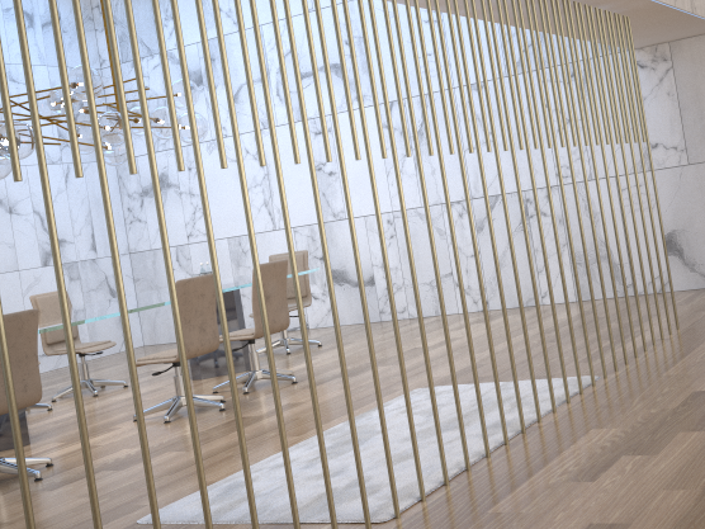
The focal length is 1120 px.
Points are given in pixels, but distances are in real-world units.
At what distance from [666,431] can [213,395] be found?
456 centimetres

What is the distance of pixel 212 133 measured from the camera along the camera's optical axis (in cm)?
1411

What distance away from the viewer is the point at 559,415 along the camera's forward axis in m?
6.19

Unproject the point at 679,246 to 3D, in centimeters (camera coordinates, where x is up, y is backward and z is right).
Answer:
(18, -1146, 330)

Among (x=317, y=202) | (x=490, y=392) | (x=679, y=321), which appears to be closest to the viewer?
(x=317, y=202)

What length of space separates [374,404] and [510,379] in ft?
3.06

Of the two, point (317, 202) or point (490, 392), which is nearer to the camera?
point (317, 202)

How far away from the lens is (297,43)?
526 inches

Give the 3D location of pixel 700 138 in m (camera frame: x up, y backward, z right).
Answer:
(1.25, -11.22, 3.46)

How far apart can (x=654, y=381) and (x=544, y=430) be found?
1.22 metres

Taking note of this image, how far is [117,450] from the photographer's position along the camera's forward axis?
722 centimetres

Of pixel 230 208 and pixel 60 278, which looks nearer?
pixel 60 278

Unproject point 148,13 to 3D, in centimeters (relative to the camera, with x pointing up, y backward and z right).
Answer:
(326, -1439, -264)

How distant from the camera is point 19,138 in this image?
791 centimetres

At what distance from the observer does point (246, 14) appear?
44.8ft

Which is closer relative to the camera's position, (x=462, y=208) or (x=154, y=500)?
(x=154, y=500)

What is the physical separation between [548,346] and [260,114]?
237 inches

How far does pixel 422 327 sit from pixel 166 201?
10015 mm

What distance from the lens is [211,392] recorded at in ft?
30.6

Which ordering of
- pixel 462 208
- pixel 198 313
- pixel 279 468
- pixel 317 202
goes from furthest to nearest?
pixel 462 208, pixel 198 313, pixel 279 468, pixel 317 202

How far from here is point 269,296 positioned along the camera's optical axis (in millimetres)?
9074

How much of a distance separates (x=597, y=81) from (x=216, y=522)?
4.34m

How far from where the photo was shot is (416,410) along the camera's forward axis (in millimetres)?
6913
